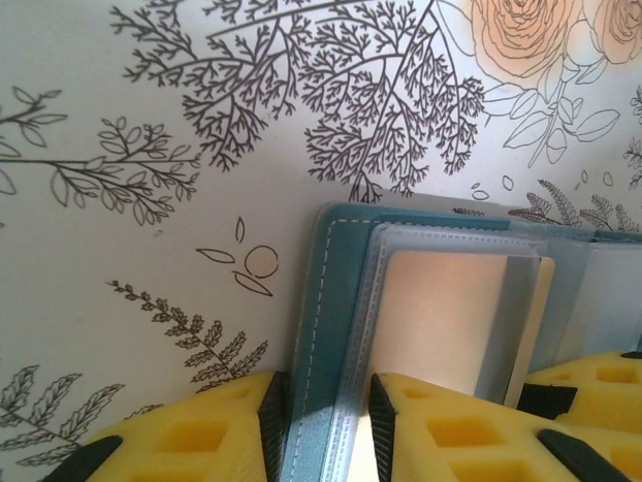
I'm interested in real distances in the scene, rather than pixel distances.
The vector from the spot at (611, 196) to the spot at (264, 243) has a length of twelve centimetres.
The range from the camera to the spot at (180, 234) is eight centimetres.
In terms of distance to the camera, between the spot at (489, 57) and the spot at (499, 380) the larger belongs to the spot at (499, 380).
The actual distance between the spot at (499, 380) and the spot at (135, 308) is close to ten centimetres.
